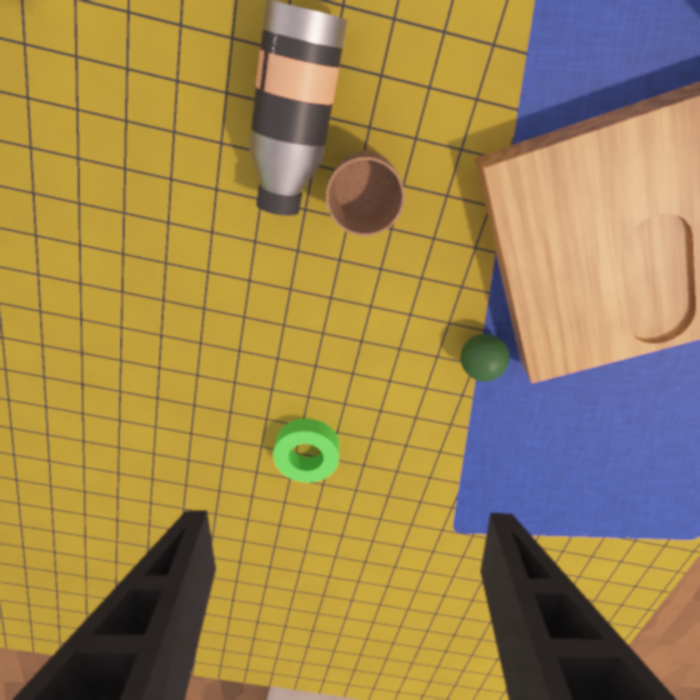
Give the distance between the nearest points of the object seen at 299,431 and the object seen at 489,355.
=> 13.3cm
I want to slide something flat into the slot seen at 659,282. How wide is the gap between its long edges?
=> 4.7cm
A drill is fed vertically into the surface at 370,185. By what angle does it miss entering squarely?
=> 0°
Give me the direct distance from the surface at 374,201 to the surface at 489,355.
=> 14.4cm
